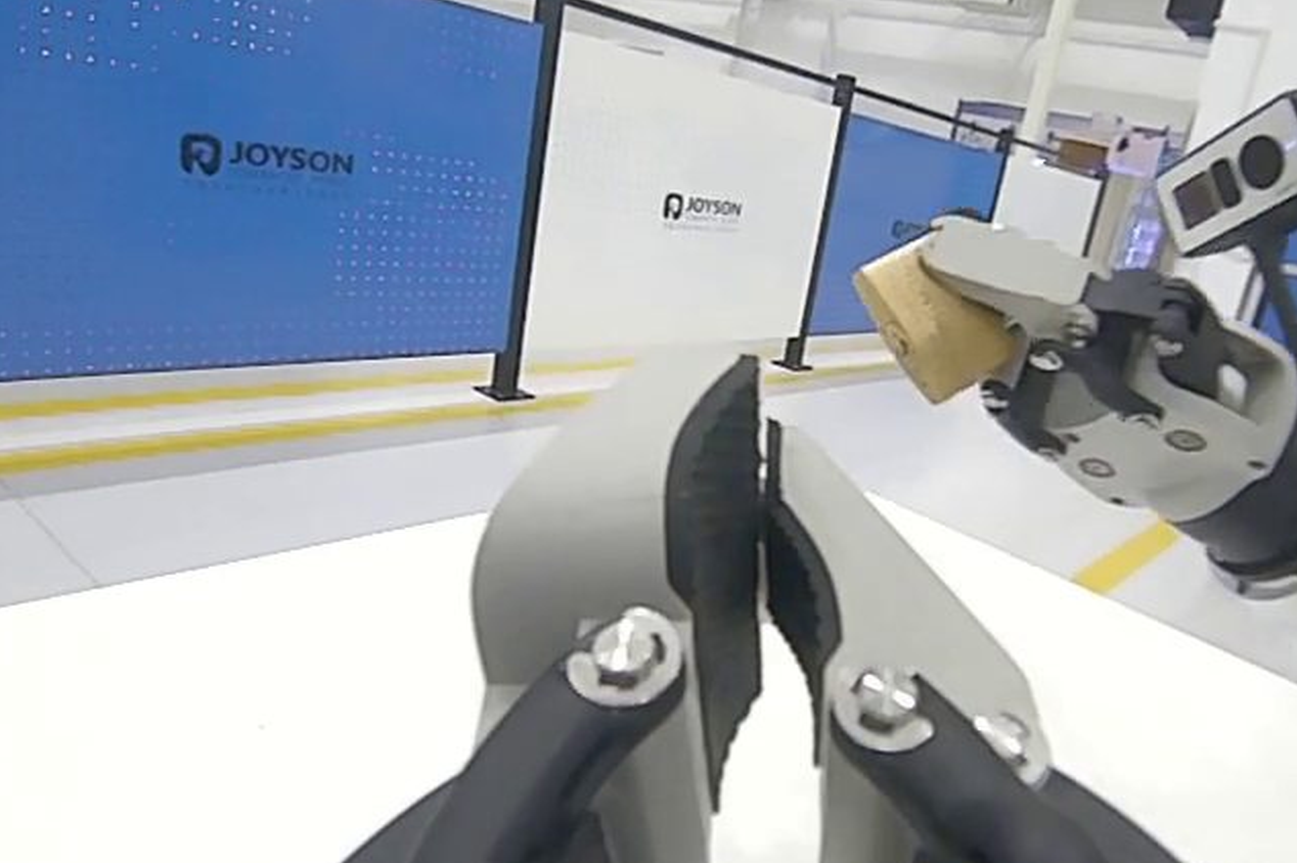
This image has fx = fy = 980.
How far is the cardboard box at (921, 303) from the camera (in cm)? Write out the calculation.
True size ≈ 4.7 cm
Edge pixels: (886, 256), (982, 384)
Apparent size = √((982 − 886)² + (384 − 256)²) = 160 px
Distance from the camera = focal length × true size ÷ apparent size = 980 × 4.7 ÷ 160 = 28.8 cm
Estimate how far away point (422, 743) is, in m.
0.445
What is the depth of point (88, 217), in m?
1.905
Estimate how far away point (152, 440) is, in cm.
201.2
